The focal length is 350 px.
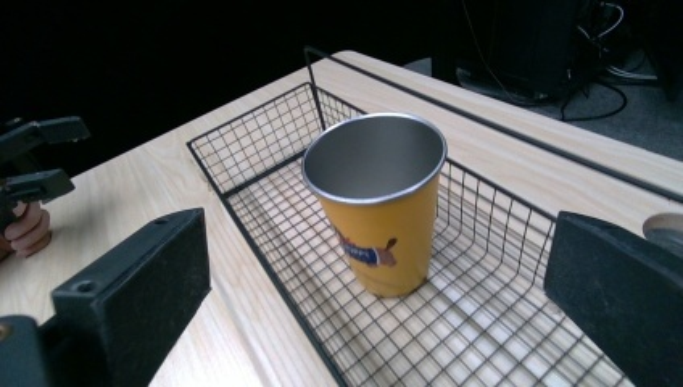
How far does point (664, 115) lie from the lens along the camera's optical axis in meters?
1.330

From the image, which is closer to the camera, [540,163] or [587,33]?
[540,163]

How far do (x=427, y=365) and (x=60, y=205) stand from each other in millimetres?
482

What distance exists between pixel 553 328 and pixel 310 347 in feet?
0.530

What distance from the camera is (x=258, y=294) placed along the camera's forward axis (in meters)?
0.289

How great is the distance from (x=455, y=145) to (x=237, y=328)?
0.277 meters

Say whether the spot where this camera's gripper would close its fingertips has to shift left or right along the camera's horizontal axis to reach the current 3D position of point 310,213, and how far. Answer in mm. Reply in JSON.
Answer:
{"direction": "left", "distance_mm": 39}

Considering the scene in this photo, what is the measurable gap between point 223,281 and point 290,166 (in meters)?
0.155

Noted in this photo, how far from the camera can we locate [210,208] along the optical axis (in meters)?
0.382

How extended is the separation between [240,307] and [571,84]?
1.630 m

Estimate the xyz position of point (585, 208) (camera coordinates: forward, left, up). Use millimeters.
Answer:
(286, -201, -13)

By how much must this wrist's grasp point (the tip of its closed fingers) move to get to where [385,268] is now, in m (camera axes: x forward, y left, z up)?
(0.114, -0.020, -0.042)

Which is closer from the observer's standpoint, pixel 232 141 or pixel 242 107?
pixel 232 141

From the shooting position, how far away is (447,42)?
143.7 centimetres

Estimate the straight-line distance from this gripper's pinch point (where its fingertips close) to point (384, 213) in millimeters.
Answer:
72

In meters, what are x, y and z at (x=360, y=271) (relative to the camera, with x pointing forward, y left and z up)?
(0.243, -0.013, -0.054)

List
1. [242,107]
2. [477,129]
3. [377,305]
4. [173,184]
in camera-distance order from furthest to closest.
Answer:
[242,107] → [173,184] → [477,129] → [377,305]

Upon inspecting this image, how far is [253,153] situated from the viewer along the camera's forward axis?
0.446 meters

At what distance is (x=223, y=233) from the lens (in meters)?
0.350

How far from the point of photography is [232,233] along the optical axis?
34.7 cm

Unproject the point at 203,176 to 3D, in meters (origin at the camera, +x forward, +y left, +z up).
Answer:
(0.429, 0.168, 0.021)

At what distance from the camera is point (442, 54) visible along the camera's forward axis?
1475mm

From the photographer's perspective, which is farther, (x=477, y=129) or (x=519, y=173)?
(x=477, y=129)

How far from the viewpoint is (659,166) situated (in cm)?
30.1

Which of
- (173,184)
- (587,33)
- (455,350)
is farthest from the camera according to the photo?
(587,33)

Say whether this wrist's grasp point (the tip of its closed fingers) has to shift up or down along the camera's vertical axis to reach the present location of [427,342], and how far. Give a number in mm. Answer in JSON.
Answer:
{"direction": "down", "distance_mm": 92}

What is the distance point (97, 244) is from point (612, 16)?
1898 mm
